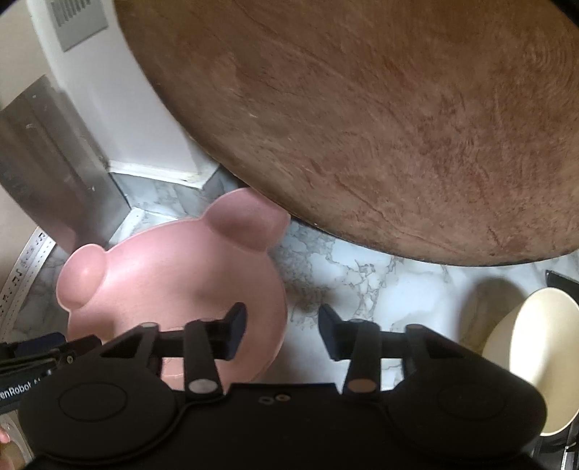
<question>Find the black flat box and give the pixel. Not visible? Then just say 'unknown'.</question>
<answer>unknown</answer>
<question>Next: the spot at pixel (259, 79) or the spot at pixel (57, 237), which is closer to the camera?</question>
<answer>It looks like the spot at pixel (259, 79) is nearer.</answer>
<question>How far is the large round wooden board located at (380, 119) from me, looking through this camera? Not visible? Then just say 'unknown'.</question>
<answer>11 cm from the camera.</answer>
